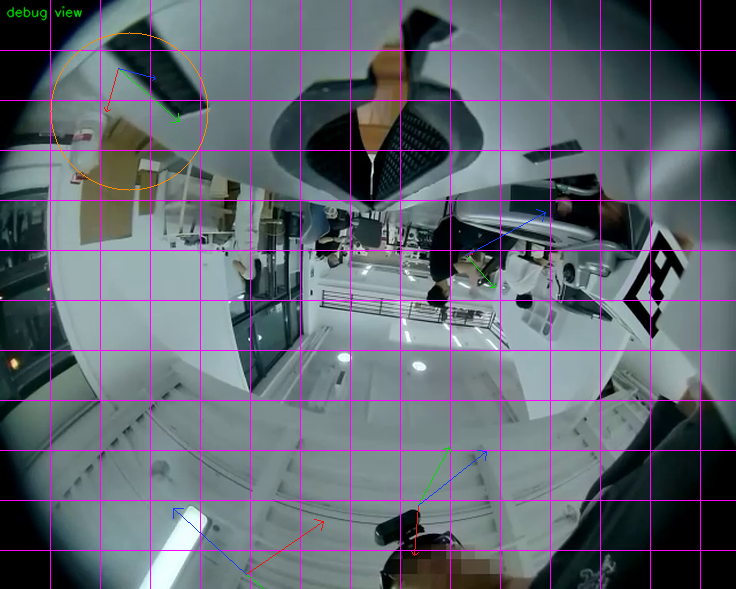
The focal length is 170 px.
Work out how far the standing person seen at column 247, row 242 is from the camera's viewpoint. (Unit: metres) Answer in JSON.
{"estimate_m": 1.91}
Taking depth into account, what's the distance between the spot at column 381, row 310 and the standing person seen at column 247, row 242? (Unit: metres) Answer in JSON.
{"estimate_m": 5.58}
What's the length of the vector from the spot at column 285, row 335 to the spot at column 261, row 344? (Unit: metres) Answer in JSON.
{"estimate_m": 1.40}
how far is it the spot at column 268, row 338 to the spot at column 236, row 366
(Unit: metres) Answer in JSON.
{"estimate_m": 1.74}
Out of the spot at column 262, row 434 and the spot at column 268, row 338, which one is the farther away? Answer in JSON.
{"estimate": "spot at column 268, row 338"}
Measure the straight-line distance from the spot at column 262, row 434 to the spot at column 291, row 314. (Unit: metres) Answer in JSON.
{"estimate_m": 4.92}
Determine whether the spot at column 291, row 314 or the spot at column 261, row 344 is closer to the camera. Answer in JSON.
{"estimate": "spot at column 261, row 344"}
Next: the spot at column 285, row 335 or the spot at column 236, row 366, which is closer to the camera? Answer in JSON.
{"estimate": "spot at column 236, row 366"}
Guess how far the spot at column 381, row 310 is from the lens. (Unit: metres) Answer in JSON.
{"estimate_m": 6.97}
